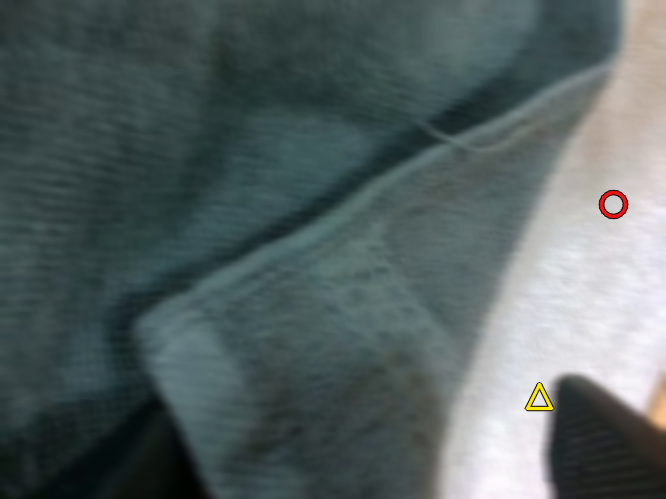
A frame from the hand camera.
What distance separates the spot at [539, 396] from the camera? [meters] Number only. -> 0.214
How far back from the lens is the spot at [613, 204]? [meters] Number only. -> 0.249
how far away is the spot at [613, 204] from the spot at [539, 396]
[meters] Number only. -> 0.086
